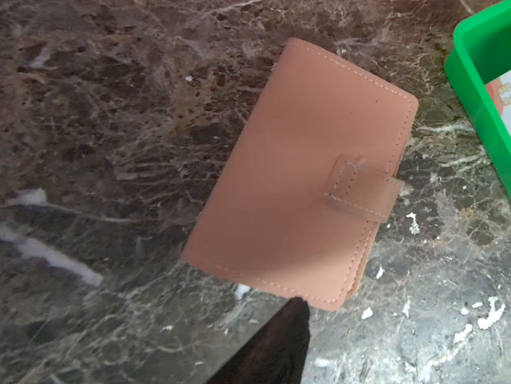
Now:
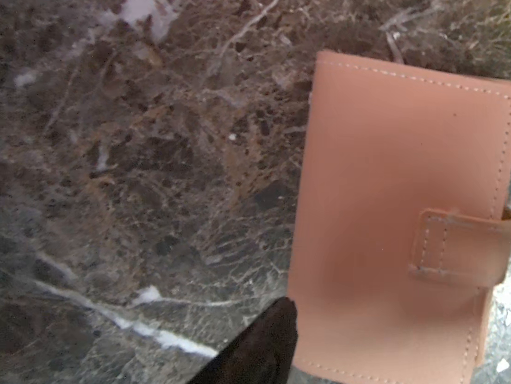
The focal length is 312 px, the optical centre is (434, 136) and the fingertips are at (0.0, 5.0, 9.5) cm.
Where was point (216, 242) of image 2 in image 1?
[136, 161]
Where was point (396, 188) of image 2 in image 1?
[326, 137]
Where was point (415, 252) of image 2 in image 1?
[329, 183]
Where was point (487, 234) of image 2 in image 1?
[382, 183]
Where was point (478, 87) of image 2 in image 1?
[394, 90]
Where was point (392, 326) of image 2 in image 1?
[293, 240]
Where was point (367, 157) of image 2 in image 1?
[310, 112]
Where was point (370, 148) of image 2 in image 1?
[314, 106]
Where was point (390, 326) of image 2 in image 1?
[292, 239]
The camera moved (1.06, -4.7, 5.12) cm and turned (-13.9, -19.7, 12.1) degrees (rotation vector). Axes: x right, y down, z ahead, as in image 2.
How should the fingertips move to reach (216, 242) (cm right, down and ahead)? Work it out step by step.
Same point in image 1: (136, 161)
Lens distortion: small
Without the rotation = (136, 161) rotated by (13.9, 19.7, -12.1) degrees = (298, 127)
Shift in y = 127 - 242 = -115 px
Pixels from centre = 127 - 136 = -9 px
Depth = (focal length * move down - pixels from centre * move ahead) / shift = (312 * (-4.7) - (-9) * 5.12) / (-115) = (-1466.4 - (-46.08)) / (-115) = -1420.32 / (-115) = 12.4 cm
Right of the camera ~ -8.7 cm
Down from the camera ~ 3.9 cm
Offset = (right, down, depth) - fingertips = (-8.7, 3.9, 12.4) - (0.0, 5.0, 9.5) = (-8.7, -1.1, 2.9) cm
Between the fingers? no
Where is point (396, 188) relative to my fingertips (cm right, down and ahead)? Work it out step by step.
Same point in image 1: (326, 137)
Lens distortion: small
Without the rotation = (326, 137) rotated by (13.9, 19.7, -12.1) degrees = (431, 73)
Shift in y = 73 - 188 = -115 px
Pixels from centre = 73 - 136 = -63 px
Depth = (focal length * move down - pixels from centre * move ahead) / shift = (312 * (-4.7) - (-63) * 5.12) / (-115) = (-1466.4 - (-322.56)) / (-115) = -1143.84 / (-115) = 9.9 cm
Right of the camera ~ -1.2 cm
Down from the camera ~ 1.5 cm
Offset = (right, down, depth) - fingertips = (-1.2, 1.5, 9.9) - (0.0, 5.0, 9.5) = (-1.2, -3.5, 0.4) cm
Between the fingers? no
